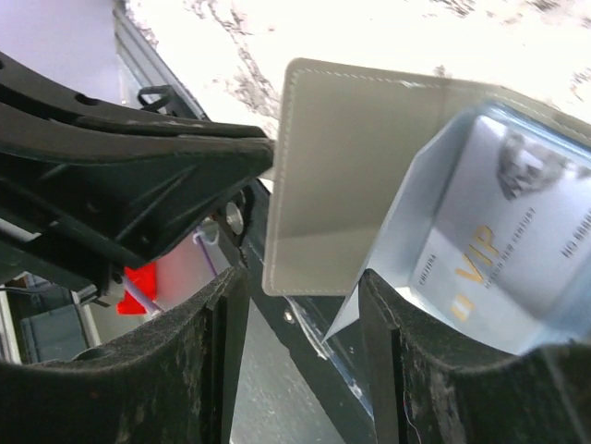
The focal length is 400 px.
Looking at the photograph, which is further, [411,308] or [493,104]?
[493,104]

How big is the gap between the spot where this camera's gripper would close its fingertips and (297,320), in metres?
0.188

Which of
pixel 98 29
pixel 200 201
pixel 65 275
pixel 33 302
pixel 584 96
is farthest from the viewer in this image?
pixel 33 302

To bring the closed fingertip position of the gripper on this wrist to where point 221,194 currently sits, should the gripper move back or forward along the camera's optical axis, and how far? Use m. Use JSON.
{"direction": "forward", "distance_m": 0.047}

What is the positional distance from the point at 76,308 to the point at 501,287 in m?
2.250

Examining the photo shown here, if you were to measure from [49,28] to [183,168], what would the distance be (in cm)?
48.7

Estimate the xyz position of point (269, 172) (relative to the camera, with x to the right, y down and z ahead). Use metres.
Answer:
(-0.013, -0.024, 0.198)

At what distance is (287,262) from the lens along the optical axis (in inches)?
6.88

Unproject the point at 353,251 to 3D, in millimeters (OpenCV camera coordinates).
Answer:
(26, 13, 175)

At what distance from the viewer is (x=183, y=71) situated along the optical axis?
403 millimetres

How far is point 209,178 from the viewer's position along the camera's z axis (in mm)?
188

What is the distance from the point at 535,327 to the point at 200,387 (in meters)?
0.127

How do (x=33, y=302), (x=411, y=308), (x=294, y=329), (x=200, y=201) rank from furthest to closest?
(x=33, y=302)
(x=294, y=329)
(x=200, y=201)
(x=411, y=308)

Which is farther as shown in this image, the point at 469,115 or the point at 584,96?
the point at 469,115

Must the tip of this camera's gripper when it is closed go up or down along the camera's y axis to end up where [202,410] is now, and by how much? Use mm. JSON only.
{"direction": "down", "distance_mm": 23}

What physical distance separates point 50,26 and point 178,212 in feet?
1.577

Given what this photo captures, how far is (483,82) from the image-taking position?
149 mm

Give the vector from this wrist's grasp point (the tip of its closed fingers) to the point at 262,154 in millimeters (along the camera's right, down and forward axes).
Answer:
(-18, -51, 39)

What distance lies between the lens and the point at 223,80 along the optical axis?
0.335m

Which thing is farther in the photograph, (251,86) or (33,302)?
(33,302)

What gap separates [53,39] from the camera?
533 millimetres

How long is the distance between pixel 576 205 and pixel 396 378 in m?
0.098

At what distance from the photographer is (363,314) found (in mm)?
132

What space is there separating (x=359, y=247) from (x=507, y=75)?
3.44 inches

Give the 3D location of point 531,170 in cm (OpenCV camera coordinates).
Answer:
(8.3, -1.8, 13.5)

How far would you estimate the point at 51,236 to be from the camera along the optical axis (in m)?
0.171

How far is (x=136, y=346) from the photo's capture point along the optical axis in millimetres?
78
